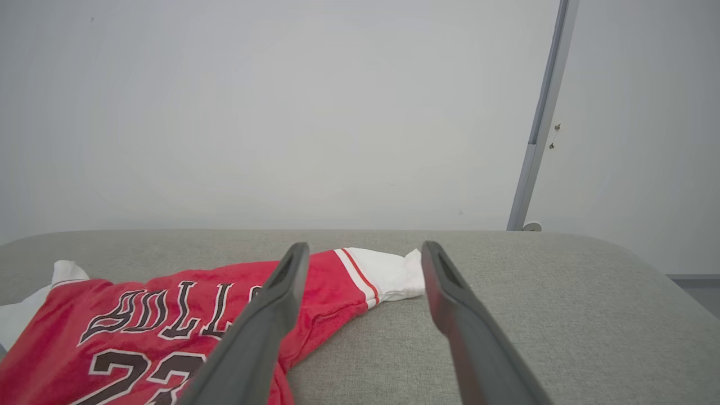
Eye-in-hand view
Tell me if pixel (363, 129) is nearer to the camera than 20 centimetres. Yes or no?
No.
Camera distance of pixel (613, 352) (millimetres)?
238 millimetres.
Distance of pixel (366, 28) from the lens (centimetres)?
45.8 centimetres.
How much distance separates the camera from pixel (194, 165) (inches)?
22.9 inches.
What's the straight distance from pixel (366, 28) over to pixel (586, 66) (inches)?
16.7 inches.
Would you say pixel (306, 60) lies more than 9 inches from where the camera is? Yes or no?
Yes.
